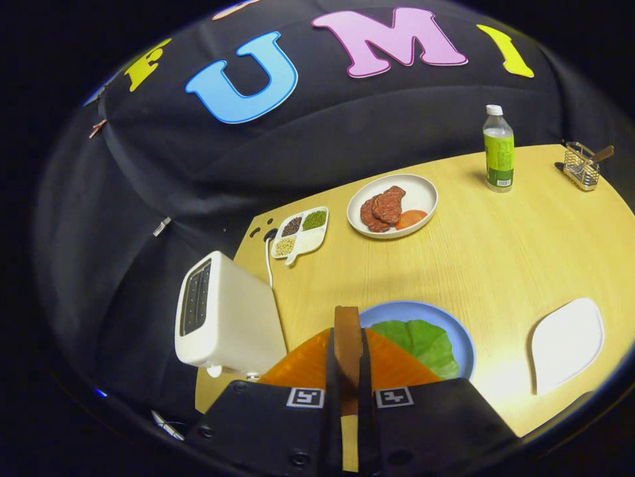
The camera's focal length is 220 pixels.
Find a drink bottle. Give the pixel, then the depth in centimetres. (498, 149), 26 cm
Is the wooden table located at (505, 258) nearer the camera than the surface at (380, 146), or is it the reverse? wooden table located at (505, 258)
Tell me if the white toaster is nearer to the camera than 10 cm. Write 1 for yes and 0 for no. 0
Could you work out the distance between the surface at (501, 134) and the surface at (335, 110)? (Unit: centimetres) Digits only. 42
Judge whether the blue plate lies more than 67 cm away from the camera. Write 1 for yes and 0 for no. 0
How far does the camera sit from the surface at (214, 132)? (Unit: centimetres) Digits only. 58
